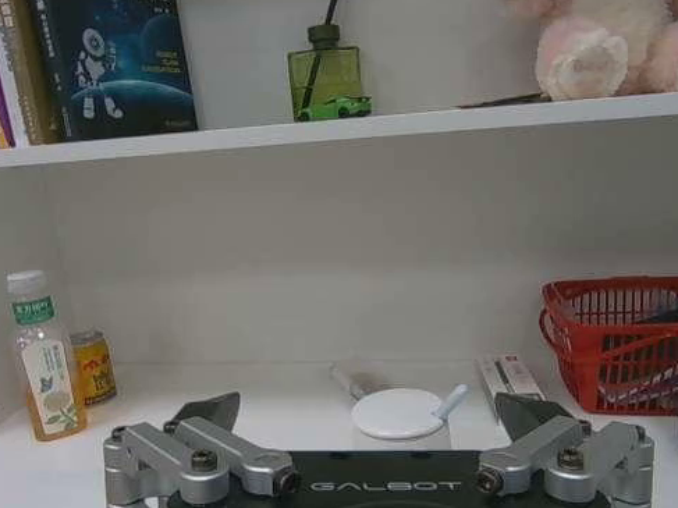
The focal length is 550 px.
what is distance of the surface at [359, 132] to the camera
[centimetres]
approximately 42.8cm
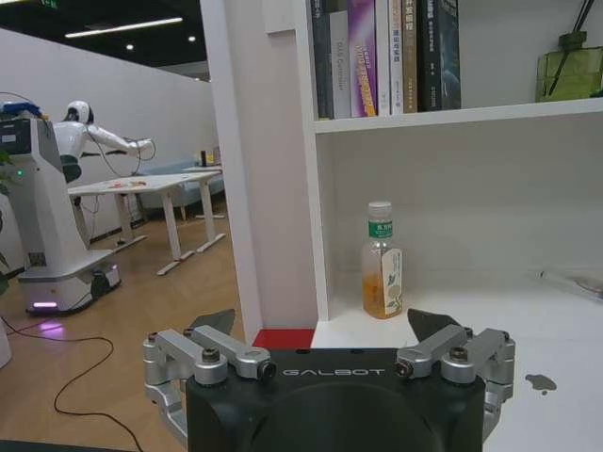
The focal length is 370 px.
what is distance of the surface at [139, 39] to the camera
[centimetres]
approximately 560.7cm
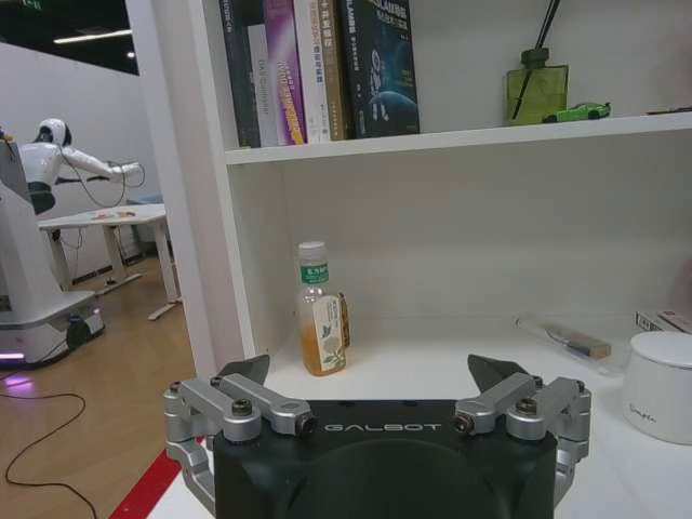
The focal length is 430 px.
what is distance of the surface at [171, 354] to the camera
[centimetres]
approximately 245.8cm
